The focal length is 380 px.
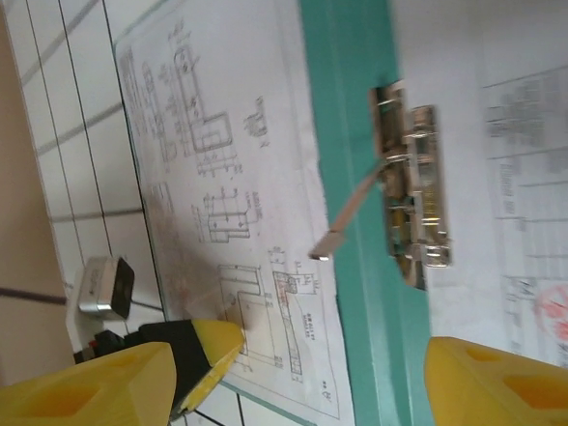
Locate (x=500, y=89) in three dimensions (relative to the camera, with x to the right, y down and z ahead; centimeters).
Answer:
(8.4, -4.8, 14.7)

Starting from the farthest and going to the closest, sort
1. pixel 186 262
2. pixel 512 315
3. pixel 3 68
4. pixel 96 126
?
pixel 3 68 → pixel 96 126 → pixel 186 262 → pixel 512 315

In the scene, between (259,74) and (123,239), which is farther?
(123,239)

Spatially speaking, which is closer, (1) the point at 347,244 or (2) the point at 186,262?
(1) the point at 347,244

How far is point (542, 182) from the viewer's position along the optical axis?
0.142m

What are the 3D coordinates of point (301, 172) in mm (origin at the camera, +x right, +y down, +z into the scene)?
(10, -23, 220)

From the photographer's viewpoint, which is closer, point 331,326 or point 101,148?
point 331,326

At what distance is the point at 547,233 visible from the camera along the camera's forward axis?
144 millimetres

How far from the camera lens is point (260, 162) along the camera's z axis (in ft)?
0.794

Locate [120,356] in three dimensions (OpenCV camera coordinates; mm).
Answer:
(-36, 31, 82)

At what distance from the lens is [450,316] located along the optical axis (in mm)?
175

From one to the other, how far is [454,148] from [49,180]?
556 mm

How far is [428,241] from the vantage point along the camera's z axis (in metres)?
0.176

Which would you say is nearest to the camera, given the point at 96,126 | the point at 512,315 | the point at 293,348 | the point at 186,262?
the point at 512,315

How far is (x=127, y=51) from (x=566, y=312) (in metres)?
0.358

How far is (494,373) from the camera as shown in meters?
0.069

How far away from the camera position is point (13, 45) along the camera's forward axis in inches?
21.59

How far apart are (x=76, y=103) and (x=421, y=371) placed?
1.436 ft

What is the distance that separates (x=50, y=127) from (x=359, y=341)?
49.1 centimetres

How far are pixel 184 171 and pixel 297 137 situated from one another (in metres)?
0.123

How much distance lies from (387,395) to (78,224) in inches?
17.43

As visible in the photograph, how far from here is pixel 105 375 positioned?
2.88 inches

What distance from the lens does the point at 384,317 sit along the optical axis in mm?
198
